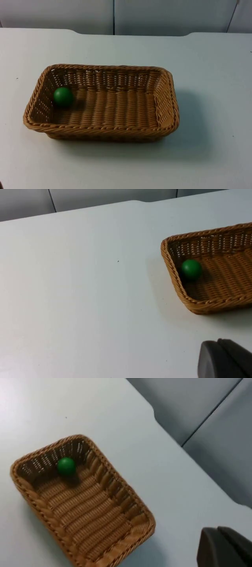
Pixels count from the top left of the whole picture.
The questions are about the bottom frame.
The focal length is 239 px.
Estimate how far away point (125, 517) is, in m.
0.569
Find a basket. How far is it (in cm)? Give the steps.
Location: (80, 437)
Edges: (42, 448), (126, 556)
Apparent span = sqrt((126 - 42)^2 + (556 - 448)^2) = 137 px
Actual span: about 29.4 cm
Depth = focal length * actual span / apparent span = 239 * 29.4 / 137 = 51.3 cm
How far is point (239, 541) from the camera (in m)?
0.103
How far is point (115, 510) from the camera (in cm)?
57.0
